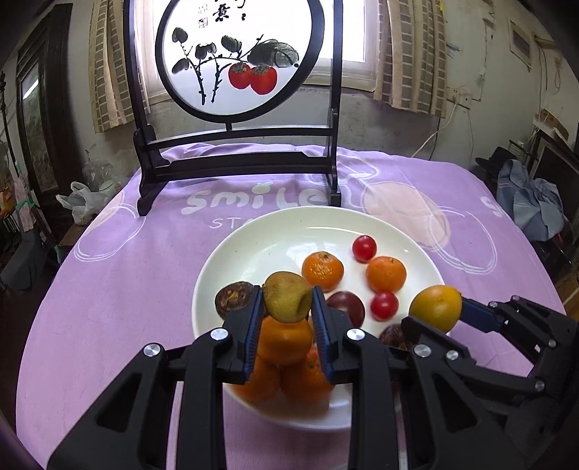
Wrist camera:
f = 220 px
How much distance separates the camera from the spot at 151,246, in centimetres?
27.5 centimetres from the camera.
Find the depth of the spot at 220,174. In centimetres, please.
I'd say 37.8 centimetres.
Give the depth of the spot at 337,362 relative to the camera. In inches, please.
Around 2.7 inches.
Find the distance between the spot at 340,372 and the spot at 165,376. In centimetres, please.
6.1 centimetres or so.
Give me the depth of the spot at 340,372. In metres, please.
Close to 0.064 metres.
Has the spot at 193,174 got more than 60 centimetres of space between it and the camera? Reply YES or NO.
NO
